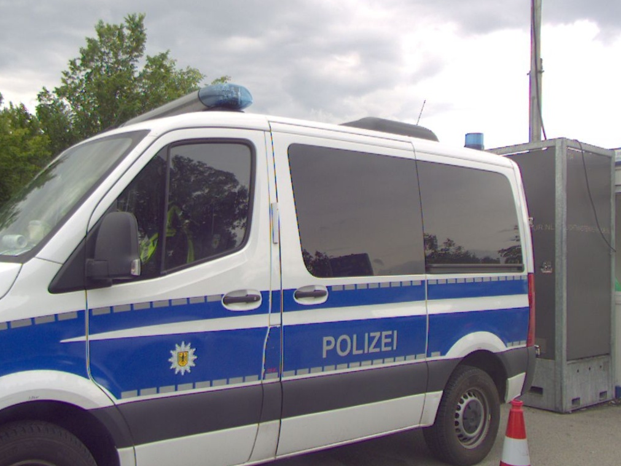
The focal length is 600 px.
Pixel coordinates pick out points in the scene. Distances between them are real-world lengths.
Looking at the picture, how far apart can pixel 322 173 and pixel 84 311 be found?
1.79m

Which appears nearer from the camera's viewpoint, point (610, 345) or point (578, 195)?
point (578, 195)

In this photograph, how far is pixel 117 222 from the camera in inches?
187

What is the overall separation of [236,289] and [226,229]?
0.40 m

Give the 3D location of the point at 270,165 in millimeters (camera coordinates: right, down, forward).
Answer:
(-241, -374, 3523)

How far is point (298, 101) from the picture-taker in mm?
3698

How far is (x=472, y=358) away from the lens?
4960 millimetres

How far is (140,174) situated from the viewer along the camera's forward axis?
4517 millimetres

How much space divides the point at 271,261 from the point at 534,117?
4.99 metres

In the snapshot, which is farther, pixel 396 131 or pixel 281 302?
pixel 396 131

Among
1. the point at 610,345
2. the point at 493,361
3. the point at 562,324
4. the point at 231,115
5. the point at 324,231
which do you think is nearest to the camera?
the point at 231,115

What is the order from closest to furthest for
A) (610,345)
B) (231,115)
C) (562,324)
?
(231,115) < (562,324) < (610,345)

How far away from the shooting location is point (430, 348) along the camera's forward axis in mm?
4390

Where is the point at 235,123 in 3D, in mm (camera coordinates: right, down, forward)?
(-430, -598, 3426)

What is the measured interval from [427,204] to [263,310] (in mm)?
1549

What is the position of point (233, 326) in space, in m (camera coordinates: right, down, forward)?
(-0.42, 0.48, 3.22)

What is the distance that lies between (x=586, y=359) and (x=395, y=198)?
4.13 metres

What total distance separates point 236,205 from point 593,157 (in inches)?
206

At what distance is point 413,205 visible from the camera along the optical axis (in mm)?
4209

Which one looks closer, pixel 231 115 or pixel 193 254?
pixel 231 115

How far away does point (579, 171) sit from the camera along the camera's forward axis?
7.01 m

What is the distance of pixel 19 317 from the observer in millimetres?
2484

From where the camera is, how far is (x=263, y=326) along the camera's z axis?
336 cm
